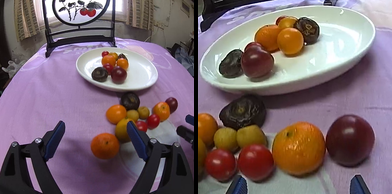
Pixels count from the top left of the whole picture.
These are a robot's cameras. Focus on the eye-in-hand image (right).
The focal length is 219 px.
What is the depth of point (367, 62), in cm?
26.3
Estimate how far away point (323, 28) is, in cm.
34.0
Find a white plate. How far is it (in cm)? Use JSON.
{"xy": [333, 49], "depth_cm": 28.8}
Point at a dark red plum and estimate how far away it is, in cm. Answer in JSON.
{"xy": [350, 140], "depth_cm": 15.5}
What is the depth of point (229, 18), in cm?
52.6
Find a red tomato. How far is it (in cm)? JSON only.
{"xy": [256, 162], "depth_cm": 16.6}
